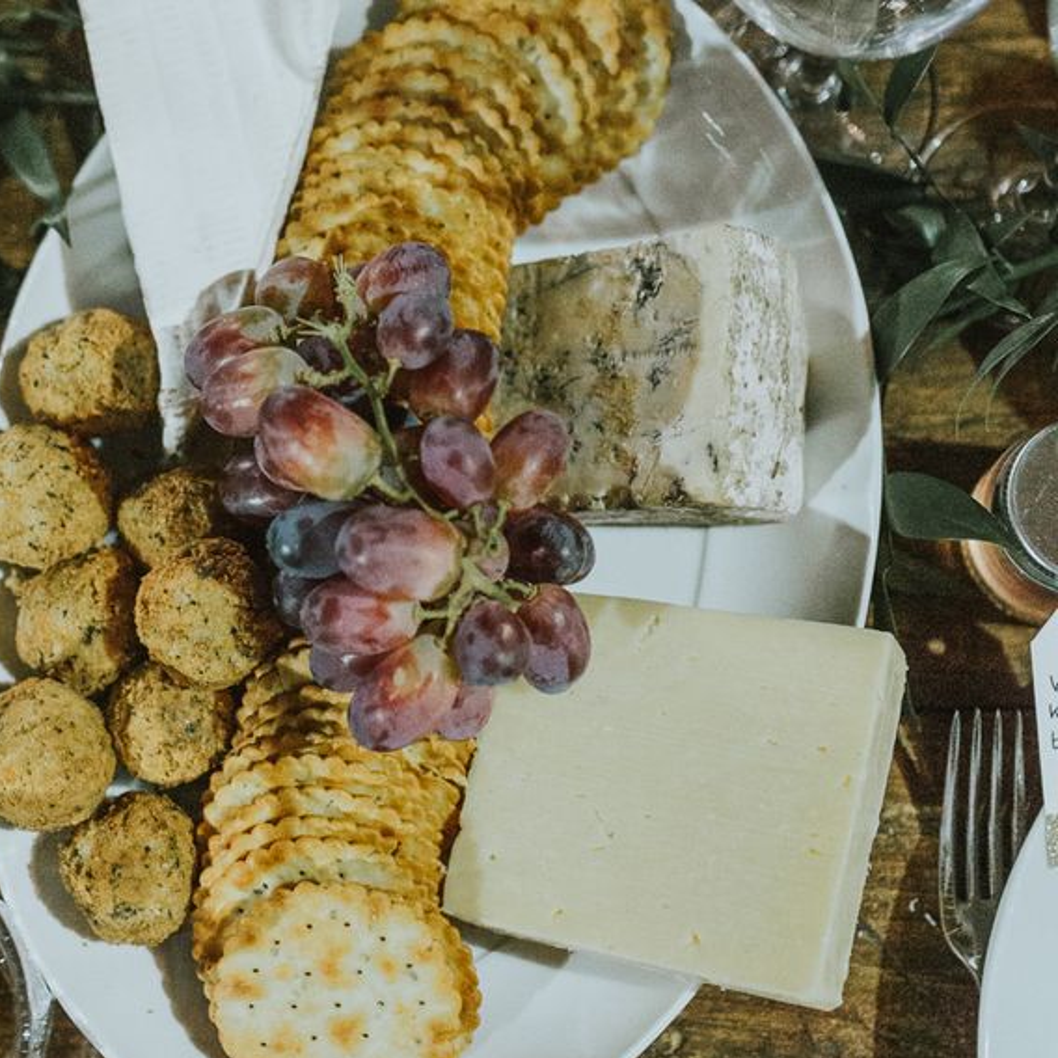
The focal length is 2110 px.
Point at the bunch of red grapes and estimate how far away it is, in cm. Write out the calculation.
Pixel: (393, 492)
Opposite edges: (285, 257), (490, 708)
Apparent size = sqrt((490 - 285)**2 + (708 - 257)**2) = 495 px
Physical size ~ 11.0 cm
Distance = focal length * physical size / apparent size = 2110 * 11.0 / 495 = 46.9 cm
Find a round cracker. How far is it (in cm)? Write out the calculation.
Pixel: (343, 1001)
Opposite edges: (209, 986), (475, 1014)
Apparent size = sqrt((475 - 209)**2 + (1014 - 986)**2) = 267 px
Physical size ~ 6.4 cm
Distance = focal length * physical size / apparent size = 2110 * 6.4 / 267 = 50.6 cm
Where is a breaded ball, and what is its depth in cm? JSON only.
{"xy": [40, 755], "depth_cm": 51.2}
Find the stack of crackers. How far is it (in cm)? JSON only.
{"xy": [332, 908], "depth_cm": 49.9}
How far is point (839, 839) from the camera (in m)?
0.502
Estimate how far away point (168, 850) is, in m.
0.516
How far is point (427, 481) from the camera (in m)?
0.467
